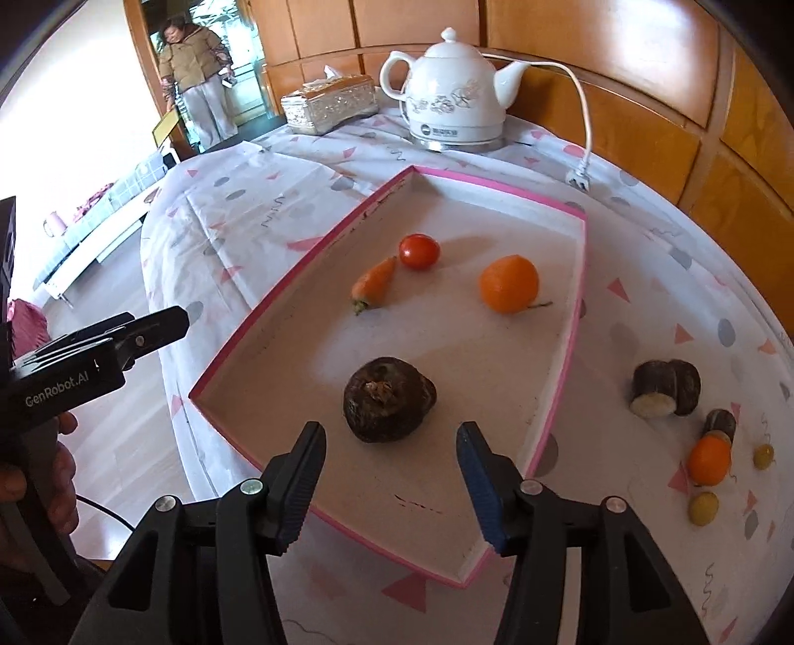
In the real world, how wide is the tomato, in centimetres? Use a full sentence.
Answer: The physical width of the tomato comes out to 3.1 centimeters.
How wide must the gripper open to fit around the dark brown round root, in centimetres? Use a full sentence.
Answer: The real-world width of the dark brown round root is close to 4.4 centimeters.
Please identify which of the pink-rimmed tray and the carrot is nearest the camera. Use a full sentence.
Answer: Weighing the pink-rimmed tray against the carrot for camera distance, the nearer is the pink-rimmed tray.
